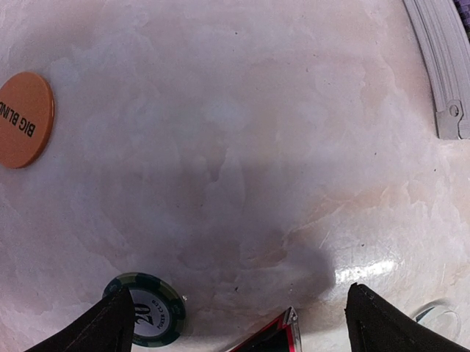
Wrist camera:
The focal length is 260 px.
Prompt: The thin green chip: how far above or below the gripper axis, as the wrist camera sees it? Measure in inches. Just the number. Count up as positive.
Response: -0.4

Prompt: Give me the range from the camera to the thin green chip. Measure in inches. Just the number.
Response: 3.9

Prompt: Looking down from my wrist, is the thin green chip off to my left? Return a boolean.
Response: True

